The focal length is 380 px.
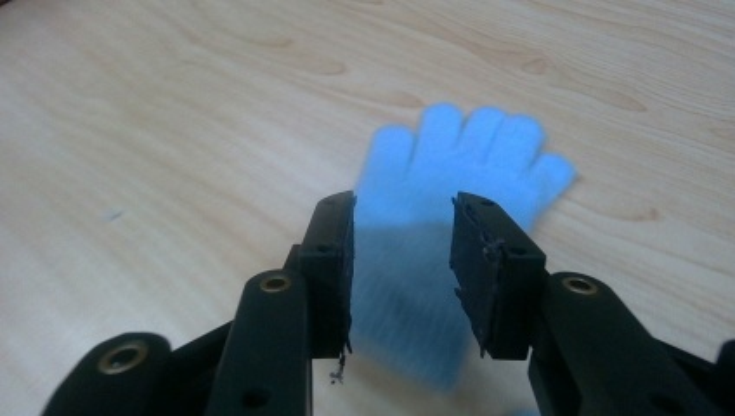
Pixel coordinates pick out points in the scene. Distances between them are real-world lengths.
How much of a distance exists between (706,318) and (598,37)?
0.159 metres

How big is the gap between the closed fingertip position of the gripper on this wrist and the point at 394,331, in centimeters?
4.5

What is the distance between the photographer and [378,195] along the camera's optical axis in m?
0.163

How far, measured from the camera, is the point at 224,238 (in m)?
0.166

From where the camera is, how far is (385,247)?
0.147 meters

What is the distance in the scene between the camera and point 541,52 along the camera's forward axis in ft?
0.696

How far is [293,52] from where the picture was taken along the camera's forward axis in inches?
8.74

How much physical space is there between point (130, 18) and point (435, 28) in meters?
0.199

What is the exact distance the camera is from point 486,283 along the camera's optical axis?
3.14 inches

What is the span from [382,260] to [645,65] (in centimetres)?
18.6

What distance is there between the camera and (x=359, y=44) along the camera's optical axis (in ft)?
0.732

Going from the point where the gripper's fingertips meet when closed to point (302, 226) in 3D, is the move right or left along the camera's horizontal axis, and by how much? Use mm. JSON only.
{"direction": "left", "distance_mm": 37}

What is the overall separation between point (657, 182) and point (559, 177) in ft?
0.155

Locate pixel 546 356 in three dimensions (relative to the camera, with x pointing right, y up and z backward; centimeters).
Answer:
(3.0, -2.5, -6.3)

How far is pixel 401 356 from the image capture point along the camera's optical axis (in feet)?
0.441

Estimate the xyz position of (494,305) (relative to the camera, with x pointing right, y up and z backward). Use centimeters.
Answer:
(2.6, -2.0, -7.6)

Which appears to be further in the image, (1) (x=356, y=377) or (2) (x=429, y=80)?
(2) (x=429, y=80)

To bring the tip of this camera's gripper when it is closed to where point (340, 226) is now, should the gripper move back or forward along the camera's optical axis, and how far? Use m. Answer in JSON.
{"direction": "back", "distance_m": 0.025}

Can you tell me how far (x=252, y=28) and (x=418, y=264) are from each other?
187 millimetres

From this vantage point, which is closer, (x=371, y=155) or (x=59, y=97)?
(x=371, y=155)

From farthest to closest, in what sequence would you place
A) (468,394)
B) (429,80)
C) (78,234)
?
(429,80) > (78,234) > (468,394)

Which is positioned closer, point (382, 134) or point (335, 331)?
point (335, 331)

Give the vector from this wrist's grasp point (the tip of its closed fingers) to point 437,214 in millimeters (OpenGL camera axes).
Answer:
(20, 4, -41)

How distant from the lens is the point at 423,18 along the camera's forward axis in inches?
9.13

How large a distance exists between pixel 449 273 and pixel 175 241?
118 mm

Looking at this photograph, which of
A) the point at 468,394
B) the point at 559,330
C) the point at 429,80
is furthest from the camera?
the point at 429,80

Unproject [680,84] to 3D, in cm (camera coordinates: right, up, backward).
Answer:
(16.4, 6.5, -19.5)
